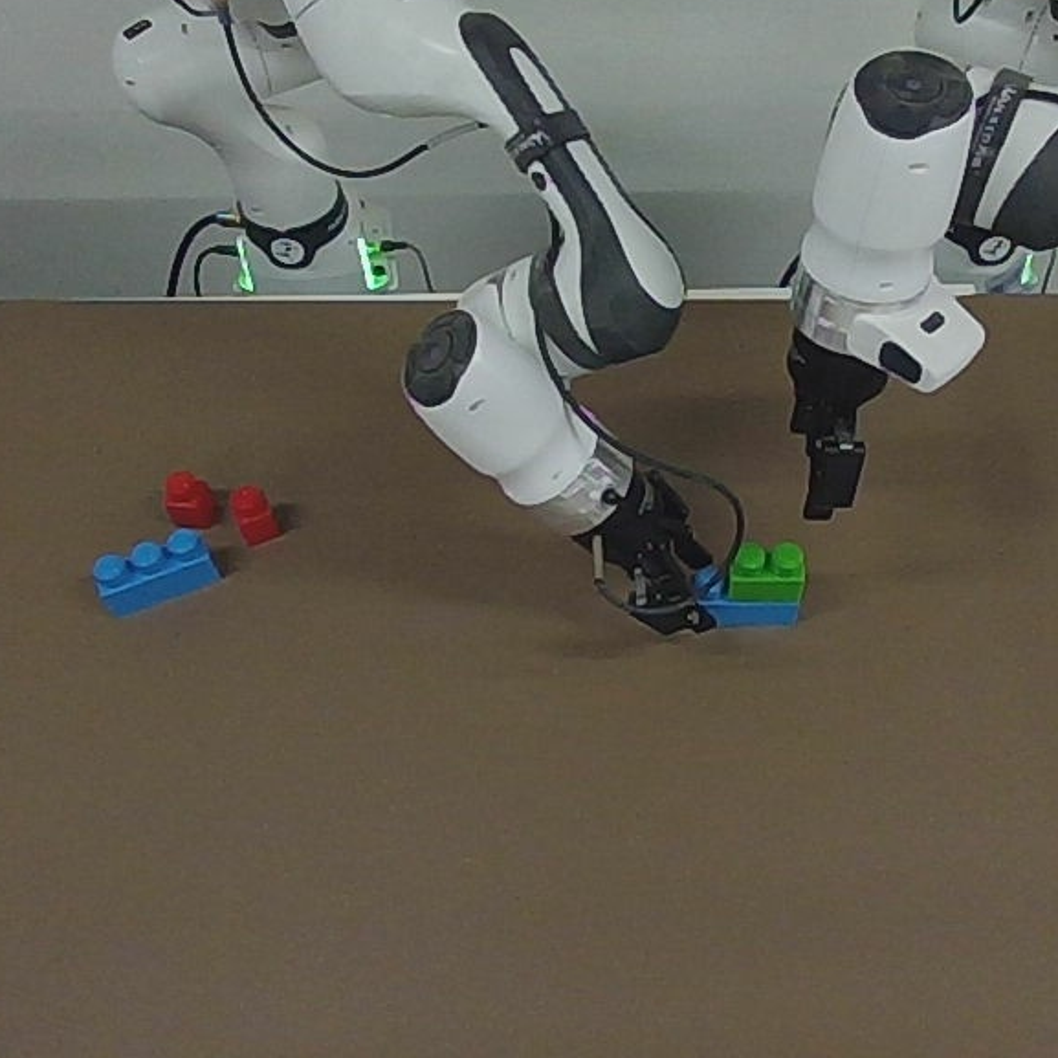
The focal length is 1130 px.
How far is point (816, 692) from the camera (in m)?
0.971
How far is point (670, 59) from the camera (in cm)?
170.2
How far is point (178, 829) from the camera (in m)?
0.892
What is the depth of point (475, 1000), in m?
0.822
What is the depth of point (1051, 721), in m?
0.959
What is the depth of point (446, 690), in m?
0.965
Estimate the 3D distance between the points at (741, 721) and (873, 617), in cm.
16.2
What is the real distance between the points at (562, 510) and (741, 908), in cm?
33.6
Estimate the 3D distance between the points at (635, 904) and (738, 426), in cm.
49.0
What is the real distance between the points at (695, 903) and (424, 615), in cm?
34.7
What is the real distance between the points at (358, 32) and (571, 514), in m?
0.359
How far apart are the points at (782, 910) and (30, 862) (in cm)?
58.4
